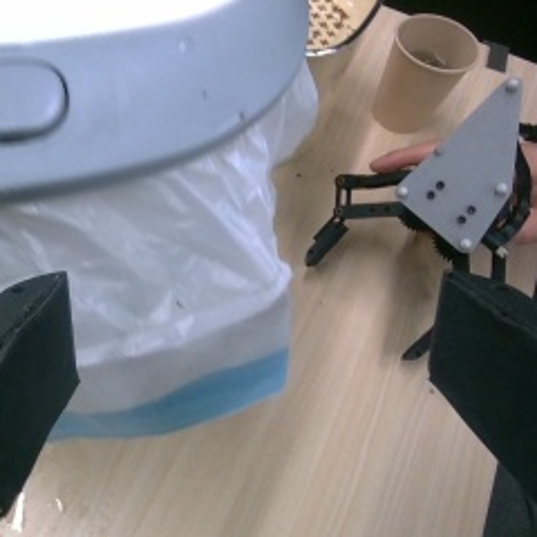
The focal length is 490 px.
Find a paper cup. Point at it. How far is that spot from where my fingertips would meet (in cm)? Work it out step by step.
Where the fingertips would meet: at (247, 301), depth ≈ 11.4 cm
Paper cup: at (435, 50), depth ≈ 43.7 cm
Forward = object depth - fingertip depth = 43.7 - 11.4 = 32.3 cm
Right of the fingertips ≈ 19.8 cm
Down from the fingertips ≈ -20.5 cm
Total distance = √(forward² + right² + down²) = √(32.3² + 19.8² + (-20.5)²) = 43.1 cm
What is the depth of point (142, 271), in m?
0.120
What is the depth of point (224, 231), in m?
0.125
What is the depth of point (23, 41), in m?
0.114
